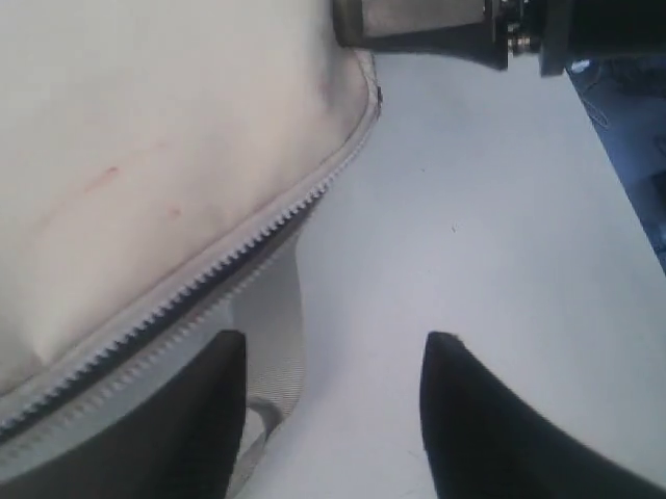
the grey strap at (272, 355) depth estimate - 0.30 m
depth to pixel (503, 199) - 0.47 m
estimated depth of pixel (434, 442) - 0.11 m
depth order pixel (413, 67) vs pixel (43, 245) - farther - Pixel (413, 67)
